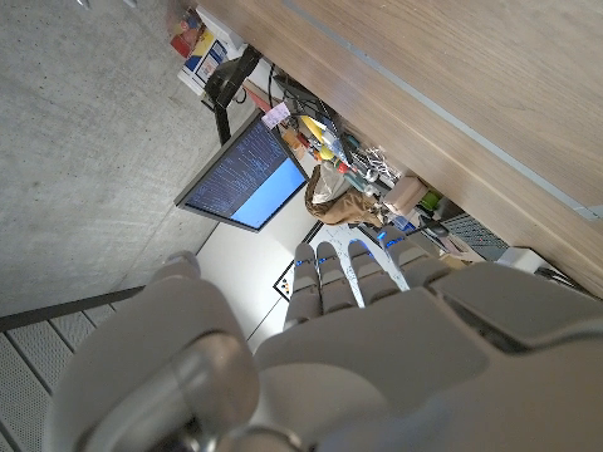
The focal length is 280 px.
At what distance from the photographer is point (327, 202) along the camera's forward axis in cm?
151.2

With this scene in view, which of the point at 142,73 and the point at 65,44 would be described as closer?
the point at 65,44

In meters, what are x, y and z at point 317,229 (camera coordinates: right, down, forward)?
(0.121, 0.026, 2.293)

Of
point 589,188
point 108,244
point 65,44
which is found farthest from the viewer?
point 108,244

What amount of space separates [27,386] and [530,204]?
1.83 m

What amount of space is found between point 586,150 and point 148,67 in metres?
1.39

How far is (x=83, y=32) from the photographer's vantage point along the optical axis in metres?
0.91

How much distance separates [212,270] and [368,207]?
5.711ft

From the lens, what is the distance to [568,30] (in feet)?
0.71

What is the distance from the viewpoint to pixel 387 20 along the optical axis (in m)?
0.33

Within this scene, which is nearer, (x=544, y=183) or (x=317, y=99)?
(x=544, y=183)

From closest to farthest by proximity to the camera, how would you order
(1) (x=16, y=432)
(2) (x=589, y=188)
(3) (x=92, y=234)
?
(2) (x=589, y=188) → (1) (x=16, y=432) → (3) (x=92, y=234)

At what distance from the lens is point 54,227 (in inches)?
48.63

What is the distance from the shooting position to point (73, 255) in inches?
56.20

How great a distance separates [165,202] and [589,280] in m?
1.92

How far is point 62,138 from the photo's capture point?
104.2 centimetres

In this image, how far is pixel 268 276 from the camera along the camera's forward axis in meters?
2.54

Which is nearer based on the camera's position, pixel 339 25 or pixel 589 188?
pixel 589 188

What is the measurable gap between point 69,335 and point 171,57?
1.46 m

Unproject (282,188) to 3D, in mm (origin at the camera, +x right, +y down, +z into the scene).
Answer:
(-93, -154, 1276)

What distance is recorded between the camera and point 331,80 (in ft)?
1.89

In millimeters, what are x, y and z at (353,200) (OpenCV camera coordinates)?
(259, -118, 1439)

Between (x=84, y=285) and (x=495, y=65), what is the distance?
2096mm
